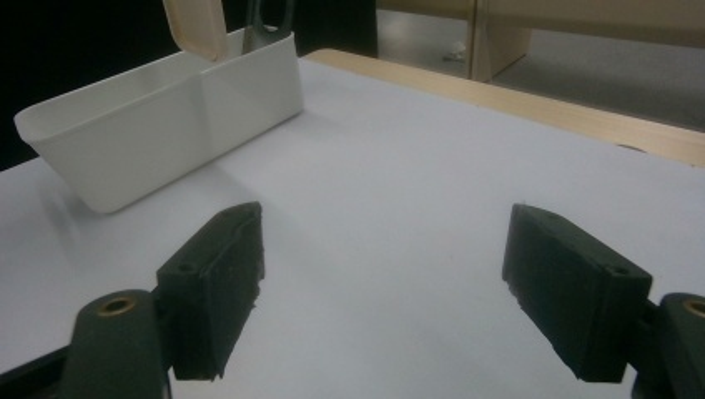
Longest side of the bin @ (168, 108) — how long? 10.1 in
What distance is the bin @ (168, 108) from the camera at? 13.5 in
